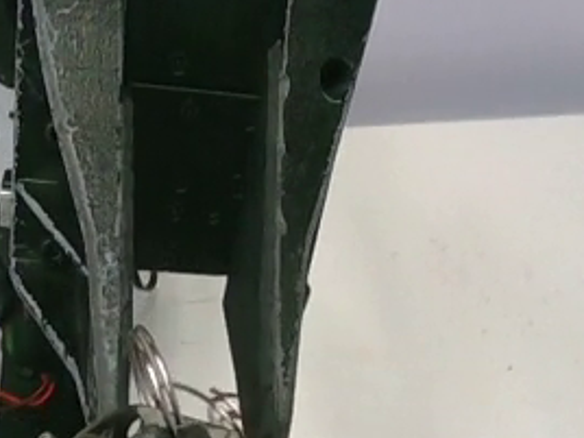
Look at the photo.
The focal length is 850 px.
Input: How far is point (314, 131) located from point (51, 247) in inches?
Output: About 2.8 inches
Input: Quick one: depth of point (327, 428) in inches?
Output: About 21.7 inches
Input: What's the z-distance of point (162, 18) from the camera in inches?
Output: About 7.5 inches
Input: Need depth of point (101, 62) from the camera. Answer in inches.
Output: About 6.8 inches
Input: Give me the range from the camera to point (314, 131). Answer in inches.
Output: About 7.1 inches
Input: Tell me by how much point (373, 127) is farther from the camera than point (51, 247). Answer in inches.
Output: About 23.9 inches
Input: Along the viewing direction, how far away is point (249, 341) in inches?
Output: About 6.9 inches
